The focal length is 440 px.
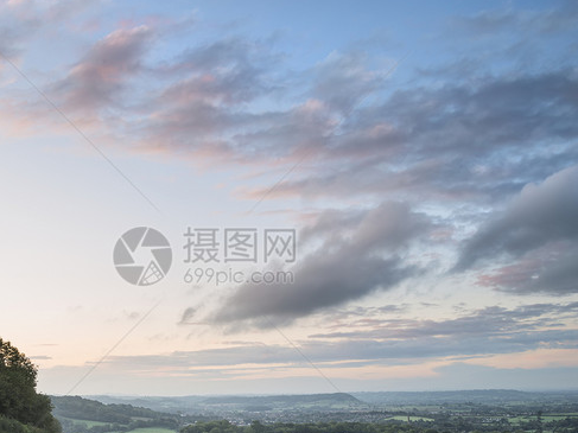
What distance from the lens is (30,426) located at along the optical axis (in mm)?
48768

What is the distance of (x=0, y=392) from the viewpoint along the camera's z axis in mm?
49036

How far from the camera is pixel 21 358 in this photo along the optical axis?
59888mm

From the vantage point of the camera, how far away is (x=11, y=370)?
54926mm

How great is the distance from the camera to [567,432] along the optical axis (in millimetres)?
77666

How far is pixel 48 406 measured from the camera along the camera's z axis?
61221 millimetres

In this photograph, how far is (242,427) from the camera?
74151 millimetres

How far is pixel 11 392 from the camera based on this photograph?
50384 mm

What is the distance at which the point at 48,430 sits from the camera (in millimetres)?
55921
